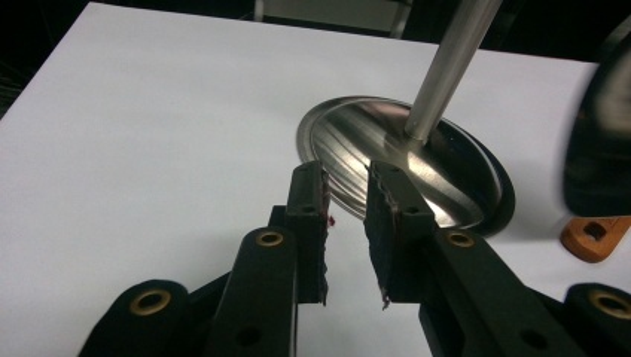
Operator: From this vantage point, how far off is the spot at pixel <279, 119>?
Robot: I'd say 22.7 cm.
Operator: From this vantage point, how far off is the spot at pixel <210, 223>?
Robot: I'd say 15.2 cm.
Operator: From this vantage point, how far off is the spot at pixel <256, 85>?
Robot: I'd say 25.6 cm.
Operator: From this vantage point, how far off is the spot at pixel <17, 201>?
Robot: I'd say 14.1 cm.
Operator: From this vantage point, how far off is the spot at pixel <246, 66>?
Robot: I'd say 27.6 cm.
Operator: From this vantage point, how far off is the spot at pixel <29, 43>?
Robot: I'd say 99.9 cm.
